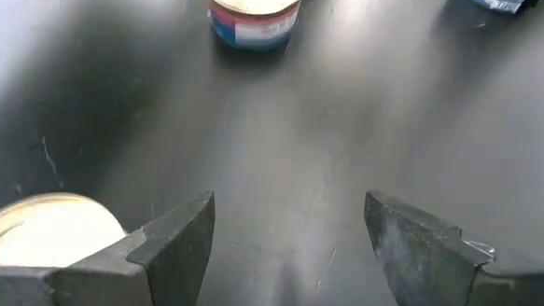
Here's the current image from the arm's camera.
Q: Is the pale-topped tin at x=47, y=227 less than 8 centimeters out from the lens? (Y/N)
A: N
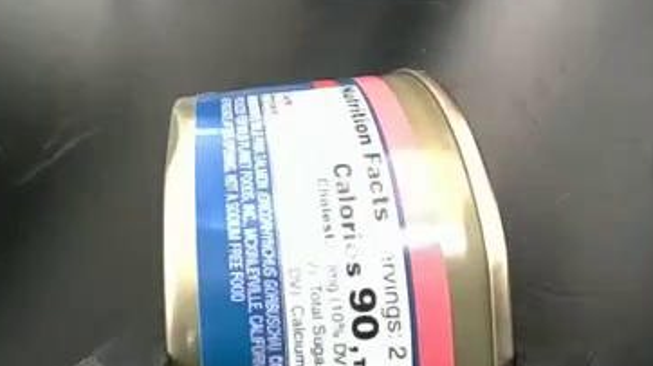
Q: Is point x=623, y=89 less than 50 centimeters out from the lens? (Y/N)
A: Y
